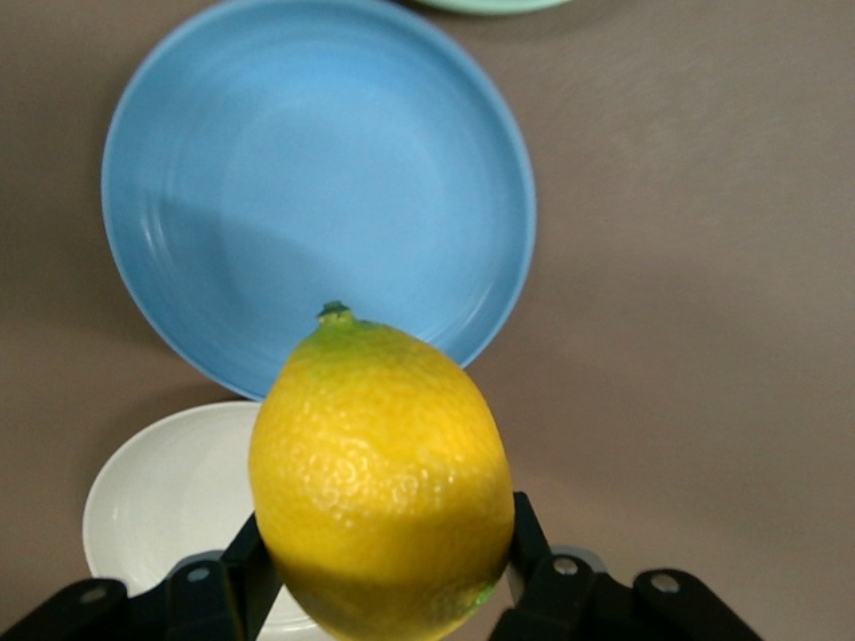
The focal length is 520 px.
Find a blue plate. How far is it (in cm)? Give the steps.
Location: (310, 152)
Opposite edges: (106, 222), (527, 154)
Size in pixels = √((527 − 106)² + (222 − 154)²) = 426 px
True size ≈ 18.9 cm
Distance = focal length × true size / size in pixels = 520 × 18.9 / 426 = 23.1 cm
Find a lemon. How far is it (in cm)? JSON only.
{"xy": [381, 474], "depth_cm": 10.8}
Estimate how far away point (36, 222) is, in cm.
24.6
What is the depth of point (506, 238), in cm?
24.7
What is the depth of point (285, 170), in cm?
23.8
